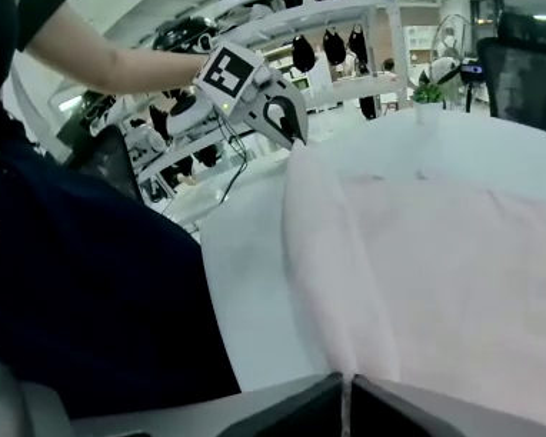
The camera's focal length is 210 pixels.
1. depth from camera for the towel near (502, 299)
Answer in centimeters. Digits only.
8.4
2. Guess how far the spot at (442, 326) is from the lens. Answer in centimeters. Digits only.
9.6
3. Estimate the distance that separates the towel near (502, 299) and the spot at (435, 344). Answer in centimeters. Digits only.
6.3
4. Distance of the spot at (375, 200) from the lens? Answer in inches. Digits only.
9.0
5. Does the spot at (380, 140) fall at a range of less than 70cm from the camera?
Yes.
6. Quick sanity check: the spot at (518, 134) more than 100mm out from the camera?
Yes.
